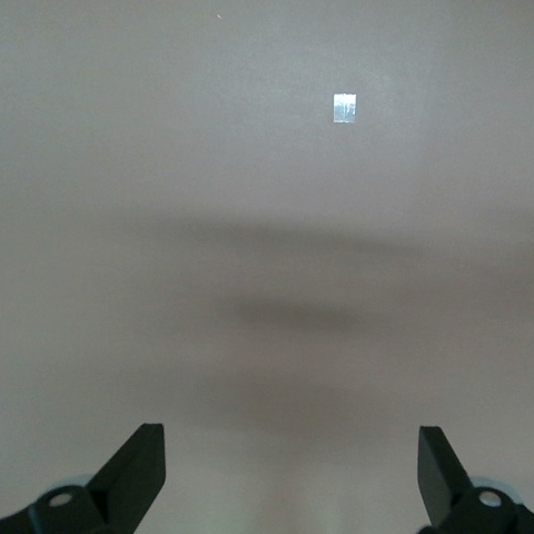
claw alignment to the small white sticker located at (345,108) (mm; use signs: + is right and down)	[37, -215]
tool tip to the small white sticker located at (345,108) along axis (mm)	334
